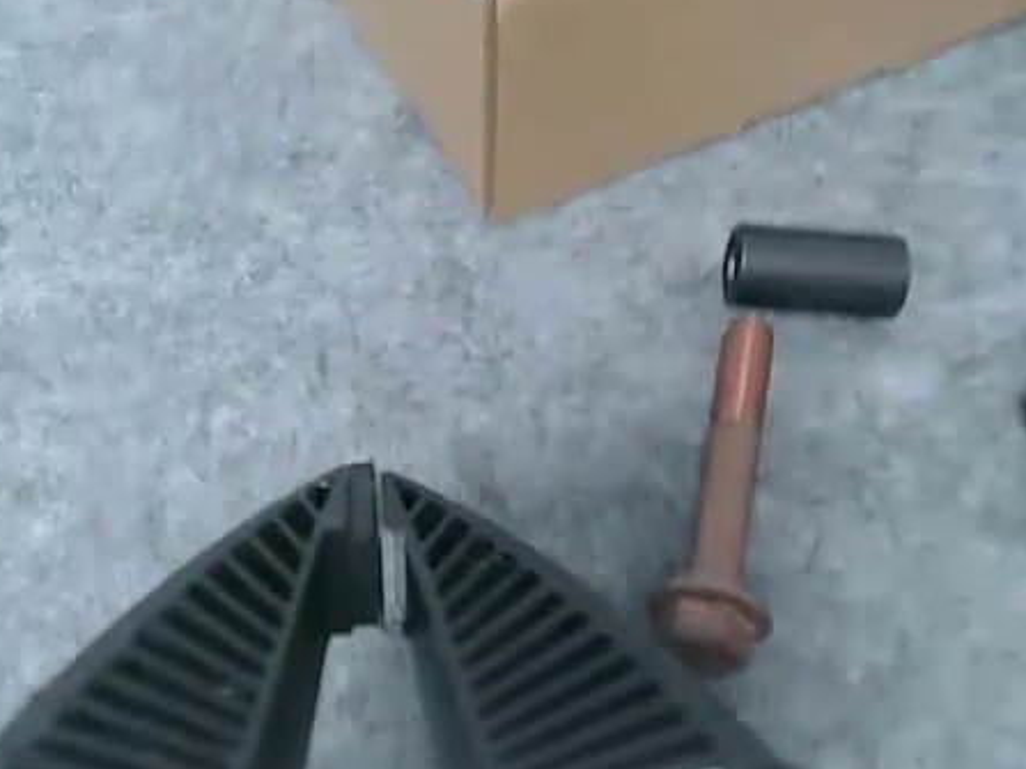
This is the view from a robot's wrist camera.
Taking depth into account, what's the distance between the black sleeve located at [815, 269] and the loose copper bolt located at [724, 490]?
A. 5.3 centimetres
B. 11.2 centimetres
A
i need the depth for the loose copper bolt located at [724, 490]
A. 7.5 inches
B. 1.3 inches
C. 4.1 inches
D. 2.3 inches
A
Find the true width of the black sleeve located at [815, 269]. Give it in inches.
0.7 inches
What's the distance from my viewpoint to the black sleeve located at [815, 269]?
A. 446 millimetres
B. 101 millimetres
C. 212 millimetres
C
